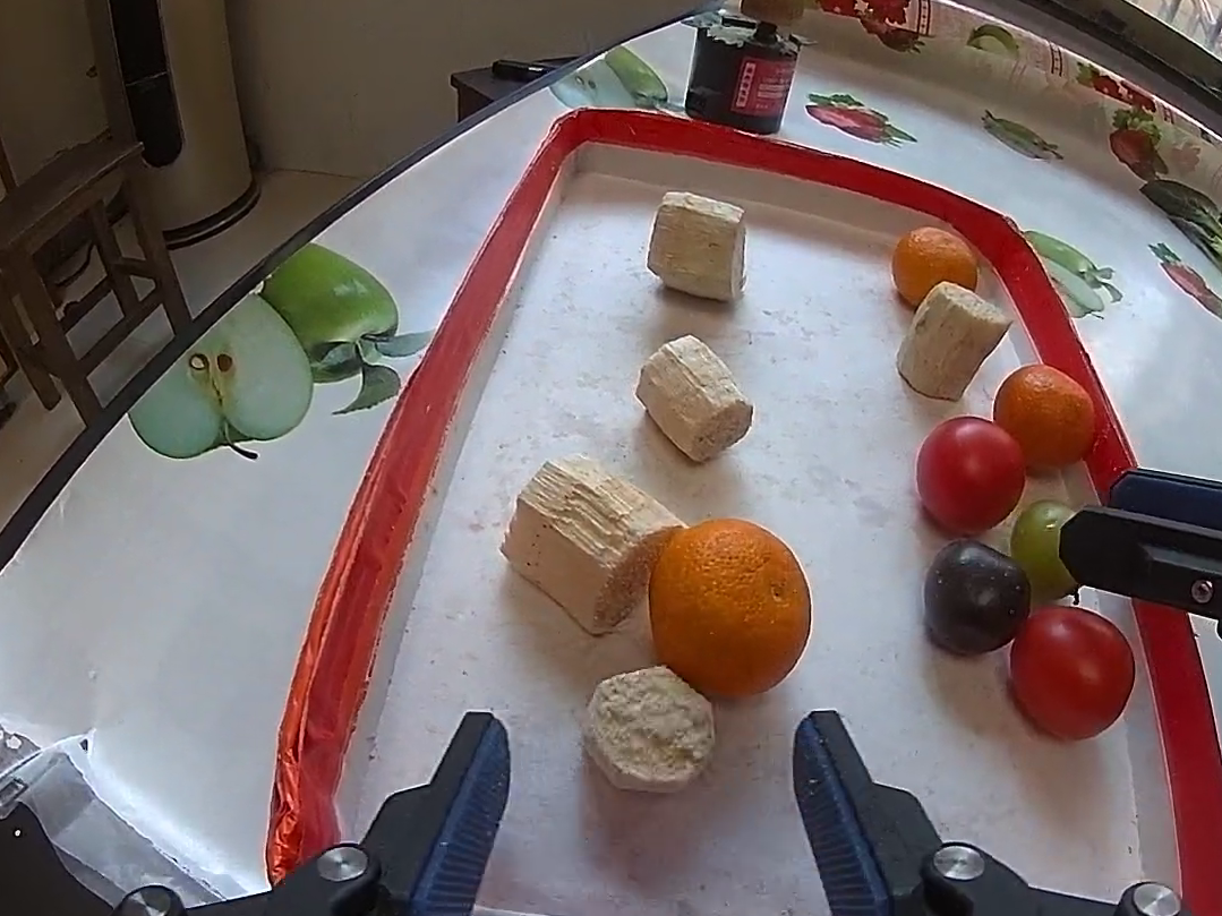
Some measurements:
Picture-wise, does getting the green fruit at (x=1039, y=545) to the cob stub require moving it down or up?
down

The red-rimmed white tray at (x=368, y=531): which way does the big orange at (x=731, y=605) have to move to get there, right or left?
left

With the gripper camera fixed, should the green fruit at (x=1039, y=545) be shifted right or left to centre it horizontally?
left

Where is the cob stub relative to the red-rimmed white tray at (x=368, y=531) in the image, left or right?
right

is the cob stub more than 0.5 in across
yep

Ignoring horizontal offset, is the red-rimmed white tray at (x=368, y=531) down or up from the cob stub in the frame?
up

